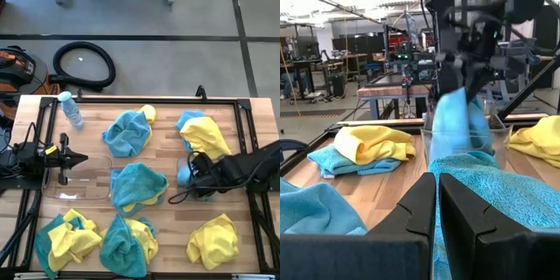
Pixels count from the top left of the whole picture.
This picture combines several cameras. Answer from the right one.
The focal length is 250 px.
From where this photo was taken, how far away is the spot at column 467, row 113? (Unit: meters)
0.460 m

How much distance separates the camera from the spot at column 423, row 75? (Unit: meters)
1.888 m

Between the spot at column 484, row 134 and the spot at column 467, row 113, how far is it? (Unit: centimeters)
4.9 cm

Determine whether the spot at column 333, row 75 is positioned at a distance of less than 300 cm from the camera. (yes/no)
no

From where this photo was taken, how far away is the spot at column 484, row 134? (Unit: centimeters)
45.5 cm

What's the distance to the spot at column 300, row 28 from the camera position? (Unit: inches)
186.6 in

